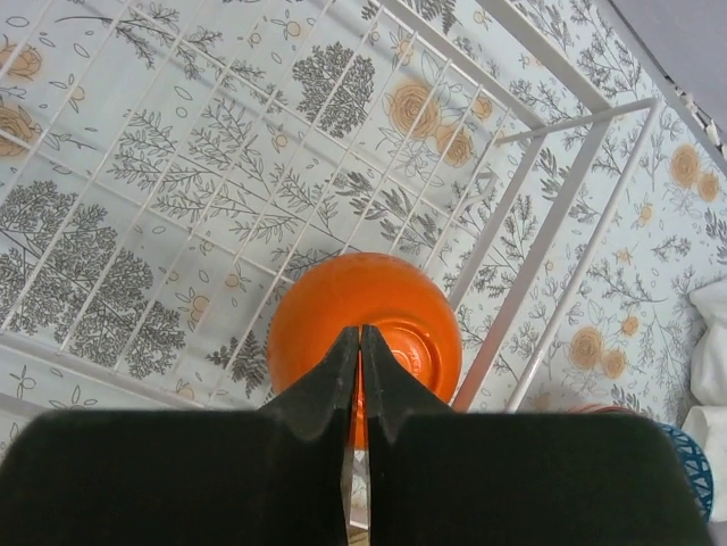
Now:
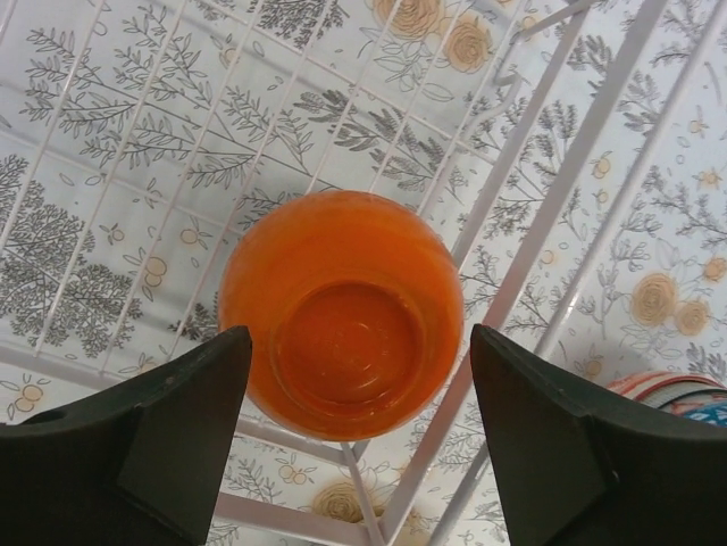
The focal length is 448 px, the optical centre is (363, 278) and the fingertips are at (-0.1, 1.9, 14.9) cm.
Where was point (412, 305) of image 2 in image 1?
[432, 340]
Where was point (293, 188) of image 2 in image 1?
[319, 245]
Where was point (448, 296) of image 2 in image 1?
[453, 335]
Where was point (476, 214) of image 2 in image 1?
[464, 276]
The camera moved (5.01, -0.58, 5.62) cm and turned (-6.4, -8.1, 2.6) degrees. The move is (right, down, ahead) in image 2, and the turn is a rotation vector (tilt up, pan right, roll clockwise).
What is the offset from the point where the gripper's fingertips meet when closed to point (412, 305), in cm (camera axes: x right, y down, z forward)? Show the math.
In image 1: (432, 340)
Lens distortion: small
With the camera's turn undone = (432, 340) rotated by (6.4, 8.1, -2.6) degrees = (500, 286)
Shift in x = 500 - 412 = 88 px
Pixels from centre = 500 - 363 = 137 px
Depth = (focal length × move right - pixels from centre × move ahead) / shift = (448 × 5.01 - 137 × 5.62) / 88 = (2244.48 - 769.94) / 88 = 1474.54 / 88 = 16.8 cm
Right of the camera = (x - centre x) × depth / focal length = (412 - 363) × 16.8 / 448 = 1.8 cm
Down from the camera = (y - centre y) × depth / focal length = (305 - 278) × 16.8 / 448 = 1.0 cm
Offset = (right, down, depth) - fingertips = (1.8, 1.0, 16.8) - (-0.1, 1.9, 14.9) = (1.9, -0.9, 1.9) cm
Between the fingers? no
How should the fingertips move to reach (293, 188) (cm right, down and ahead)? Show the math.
In image 1: (319, 245)
Lens distortion: small
With the camera's turn undone = (319, 245) rotated by (6.4, 8.1, -2.6) degrees = (380, 195)
Shift in x = 380 - 293 = 87 px
Pixels from centre = 380 - 363 = 17 px
Depth = (focal length × move right - pixels from centre × move ahead) / shift = (448 × 5.01 - 17 × 5.62) / 87 = (2244.48 - 95.54) / 87 = 2148.94 / 87 = 24.7 cm
Right of the camera = (x - centre x) × depth / focal length = (293 - 363) × 24.7 / 448 = -3.9 cm
Down from the camera = (y - centre y) × depth / focal length = (188 - 278) × 24.7 / 448 = -5.0 cm
Offset = (right, down, depth) - fingertips = (-3.9, -5.0, 24.7) - (-0.1, 1.9, 14.9) = (-3.8, -6.9, 9.8) cm
Between the fingers? no
